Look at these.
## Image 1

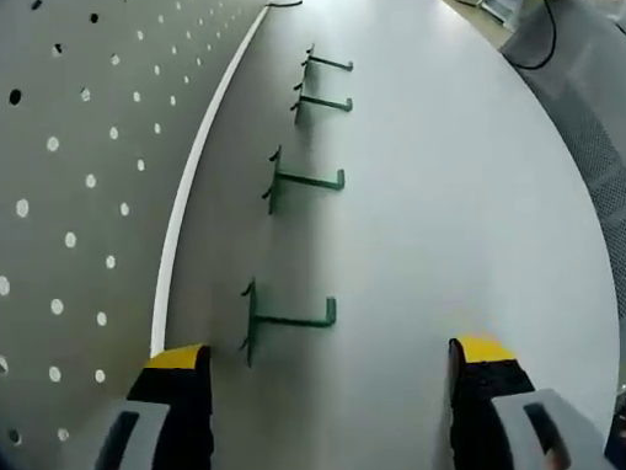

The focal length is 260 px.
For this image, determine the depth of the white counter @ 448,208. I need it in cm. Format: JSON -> {"value_cm": 14.5}
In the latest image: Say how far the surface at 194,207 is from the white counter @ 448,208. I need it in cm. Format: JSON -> {"value_cm": 16.0}
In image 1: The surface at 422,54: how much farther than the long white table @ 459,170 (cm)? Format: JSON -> {"value_cm": 6.3}
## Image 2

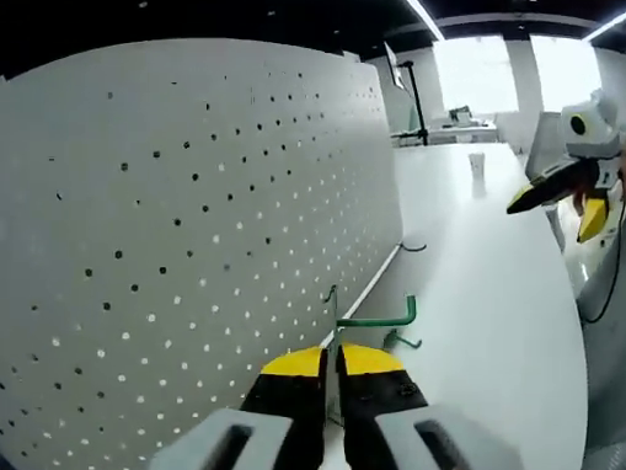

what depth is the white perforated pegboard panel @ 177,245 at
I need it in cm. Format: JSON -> {"value_cm": 17.4}
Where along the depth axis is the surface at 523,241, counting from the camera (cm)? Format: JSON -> {"value_cm": 40.6}
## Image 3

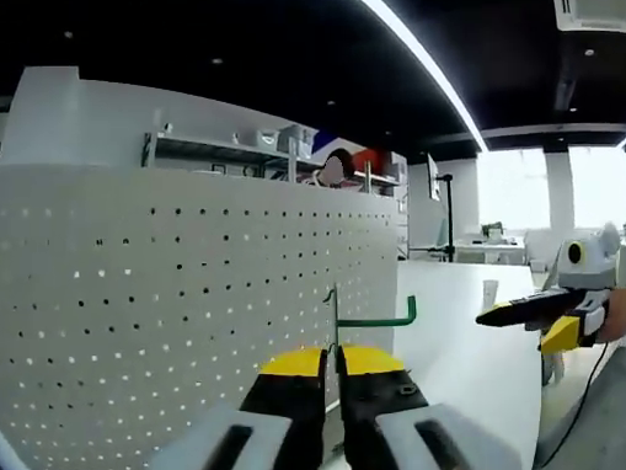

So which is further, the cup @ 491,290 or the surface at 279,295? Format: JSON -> {"value": "cup @ 491,290"}
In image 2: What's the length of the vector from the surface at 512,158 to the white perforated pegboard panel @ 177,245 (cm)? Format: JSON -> {"value_cm": 145.0}
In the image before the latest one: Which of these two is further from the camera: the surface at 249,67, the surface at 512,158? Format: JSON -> {"value": "surface at 512,158"}
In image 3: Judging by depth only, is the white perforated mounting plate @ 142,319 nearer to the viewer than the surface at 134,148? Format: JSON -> {"value": true}
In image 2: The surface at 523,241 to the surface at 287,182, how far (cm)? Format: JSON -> {"value_cm": 48.3}
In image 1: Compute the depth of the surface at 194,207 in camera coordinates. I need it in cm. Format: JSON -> {"value_cm": 15.6}
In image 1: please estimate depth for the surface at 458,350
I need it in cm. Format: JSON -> {"value_cm": 9.3}
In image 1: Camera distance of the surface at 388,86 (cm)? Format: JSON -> {"value_cm": 19.3}
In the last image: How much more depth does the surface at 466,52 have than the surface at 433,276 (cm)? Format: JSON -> {"value_cm": 53.5}
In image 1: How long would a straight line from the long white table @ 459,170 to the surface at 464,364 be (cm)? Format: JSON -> {"value_cm": 13.1}
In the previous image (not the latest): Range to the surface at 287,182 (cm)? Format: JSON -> {"value_cm": 26.0}
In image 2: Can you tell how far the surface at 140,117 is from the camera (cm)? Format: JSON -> {"value_cm": 13.7}
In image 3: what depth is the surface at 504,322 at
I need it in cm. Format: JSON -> {"value_cm": 22.3}
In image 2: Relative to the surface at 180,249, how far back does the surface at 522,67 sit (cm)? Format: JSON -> {"value_cm": 281.7}
